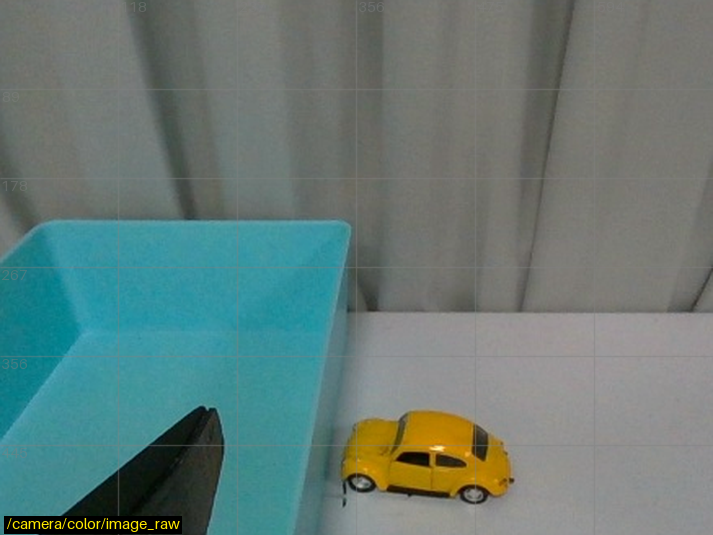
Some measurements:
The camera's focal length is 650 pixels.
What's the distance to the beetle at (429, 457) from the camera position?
38.4 centimeters
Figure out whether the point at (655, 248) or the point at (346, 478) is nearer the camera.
the point at (346, 478)
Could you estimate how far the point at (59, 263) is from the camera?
52.9 centimeters
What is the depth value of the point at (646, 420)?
44.9 centimeters
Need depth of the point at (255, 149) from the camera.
48.7 centimeters
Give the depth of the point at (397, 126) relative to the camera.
46.5 centimeters
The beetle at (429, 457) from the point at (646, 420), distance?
17.7 centimeters
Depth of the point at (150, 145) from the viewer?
48.7 centimeters
